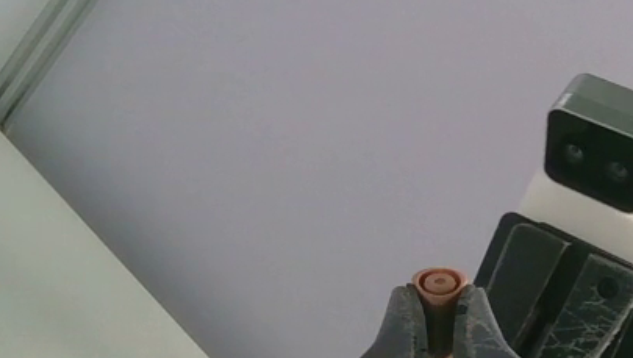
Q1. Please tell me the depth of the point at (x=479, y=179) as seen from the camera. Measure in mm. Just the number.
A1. 731

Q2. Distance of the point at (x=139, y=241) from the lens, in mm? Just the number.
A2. 902

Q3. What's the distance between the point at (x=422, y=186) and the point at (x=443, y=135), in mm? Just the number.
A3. 63

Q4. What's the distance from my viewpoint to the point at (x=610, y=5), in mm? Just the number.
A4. 666

